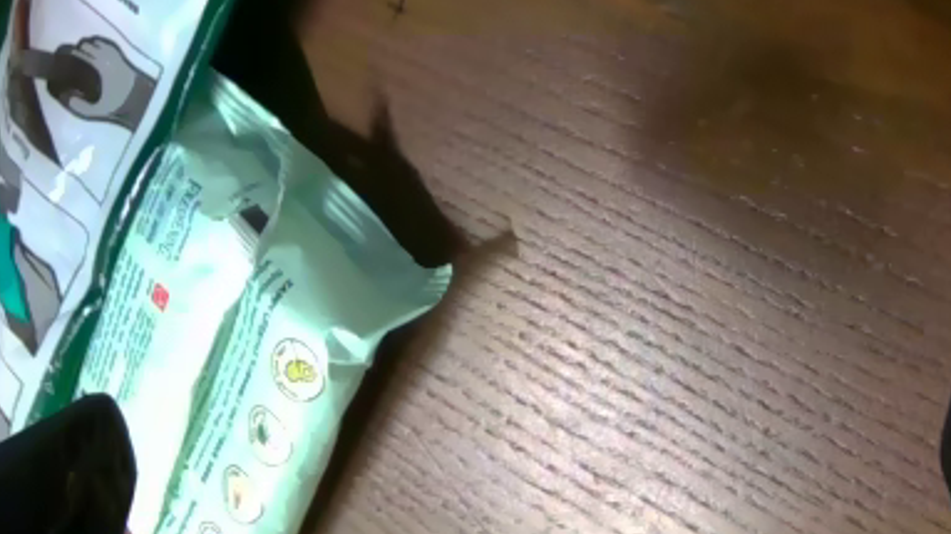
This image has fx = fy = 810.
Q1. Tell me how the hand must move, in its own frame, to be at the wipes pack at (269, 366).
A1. The gripper should go 4.9 centimeters to the left, 3.1 centimeters down and 5.5 centimeters forward.

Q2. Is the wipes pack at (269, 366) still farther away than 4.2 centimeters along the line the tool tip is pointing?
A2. Yes

